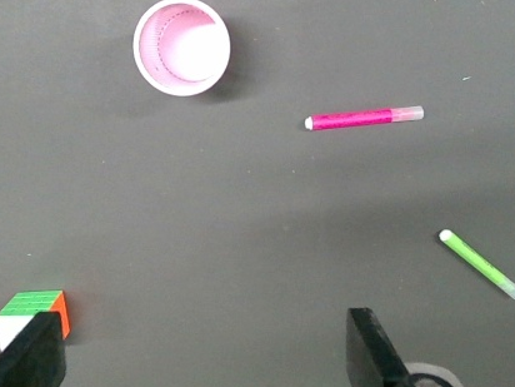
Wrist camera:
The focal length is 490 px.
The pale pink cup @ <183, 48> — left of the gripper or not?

Yes

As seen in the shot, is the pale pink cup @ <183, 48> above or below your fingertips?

Above

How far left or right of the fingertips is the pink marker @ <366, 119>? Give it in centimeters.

Right by 15.7 cm

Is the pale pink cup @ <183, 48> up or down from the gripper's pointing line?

Up

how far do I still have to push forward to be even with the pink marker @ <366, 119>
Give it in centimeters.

39.5 cm

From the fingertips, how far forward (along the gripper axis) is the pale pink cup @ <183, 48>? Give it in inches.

15.5 in

